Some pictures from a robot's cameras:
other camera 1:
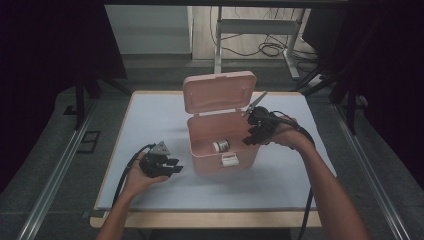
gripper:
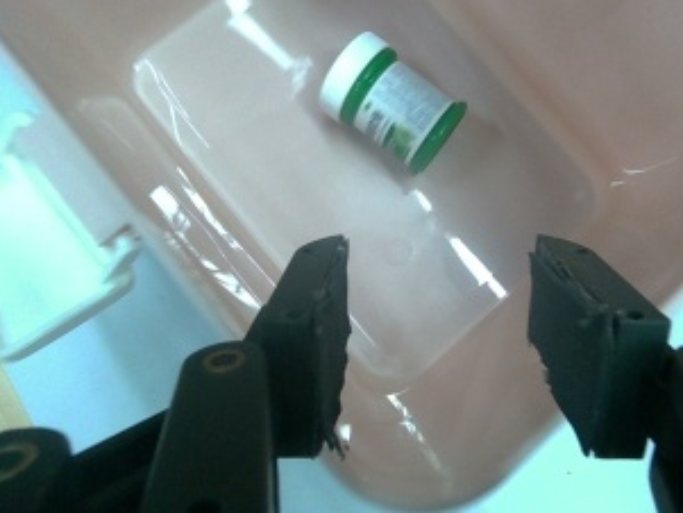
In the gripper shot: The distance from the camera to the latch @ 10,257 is 9 inches.
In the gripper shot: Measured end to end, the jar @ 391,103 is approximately 2 inches.
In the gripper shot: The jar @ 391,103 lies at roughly 8 inches from the camera.
